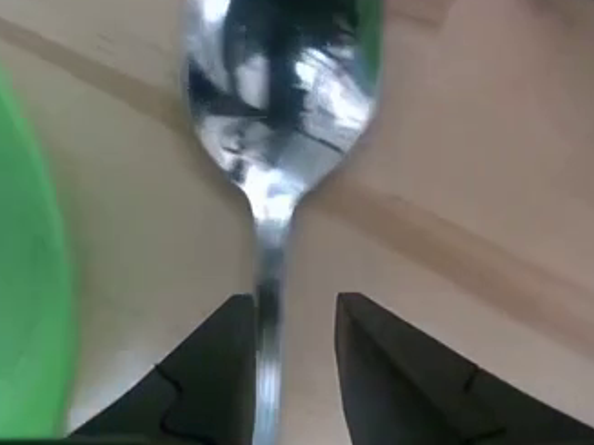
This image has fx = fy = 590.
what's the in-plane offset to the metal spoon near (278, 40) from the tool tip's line left by 0.4 centimetres, up by 4.9 centimetres
